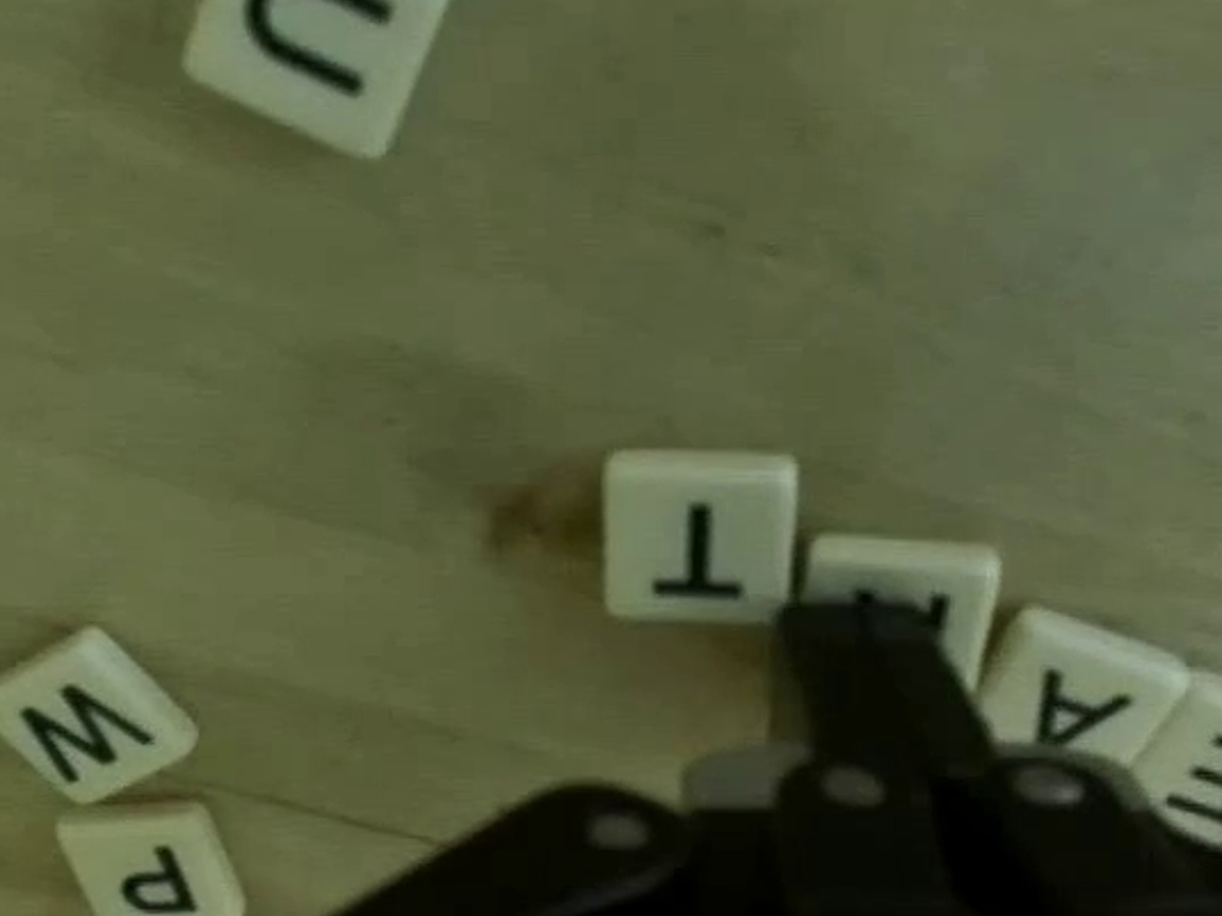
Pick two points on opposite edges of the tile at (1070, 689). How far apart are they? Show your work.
Physical size ~ 2.0 cm
Opposite edges: (990, 661), (1164, 723)
Size in pixels = sqrt((1164 - 990)**2 + (723 - 661)**2) = 185 px
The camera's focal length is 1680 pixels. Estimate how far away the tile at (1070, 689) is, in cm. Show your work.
Distance = focal length * physical size / size in pixels = 1680 * 2.0 / 185 = 18.2 cm
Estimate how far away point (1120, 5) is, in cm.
13.6
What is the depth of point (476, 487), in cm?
17.1
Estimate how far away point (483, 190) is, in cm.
15.2
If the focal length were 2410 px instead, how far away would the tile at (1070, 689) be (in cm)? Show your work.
Distance = focal length * physical size / size in pixels = 2410 * 2.0 / 185 = 26.1 cm
